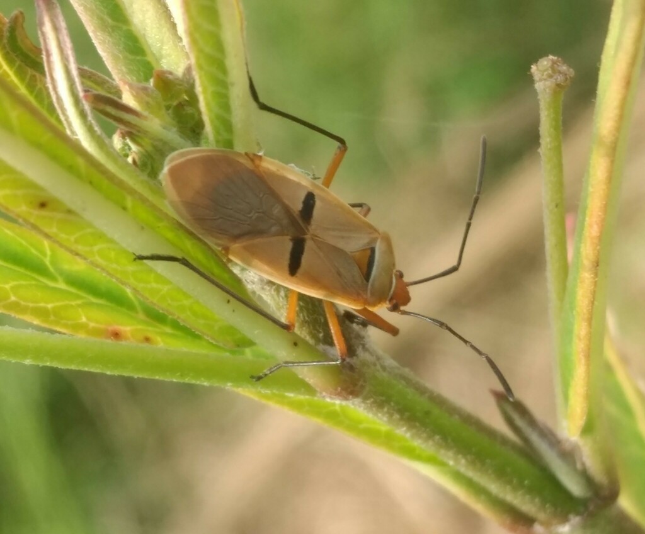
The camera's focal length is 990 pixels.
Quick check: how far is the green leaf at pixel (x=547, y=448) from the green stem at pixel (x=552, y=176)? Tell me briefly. Around 0.5 in, point to point.
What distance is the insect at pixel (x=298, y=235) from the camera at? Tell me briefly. Its depth is about 2.3 in.
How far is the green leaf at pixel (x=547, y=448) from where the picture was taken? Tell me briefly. Roughly 1.8 in from the viewpoint.
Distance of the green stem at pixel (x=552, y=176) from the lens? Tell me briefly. 1.6 in or so.
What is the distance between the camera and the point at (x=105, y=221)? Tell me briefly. Looks like 1.4 in.
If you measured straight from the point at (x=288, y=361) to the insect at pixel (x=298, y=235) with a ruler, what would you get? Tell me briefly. About 0.8 in.
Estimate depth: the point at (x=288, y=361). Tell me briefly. Approximately 1.6 in.
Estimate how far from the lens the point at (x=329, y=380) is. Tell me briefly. Estimated at 1.6 in.
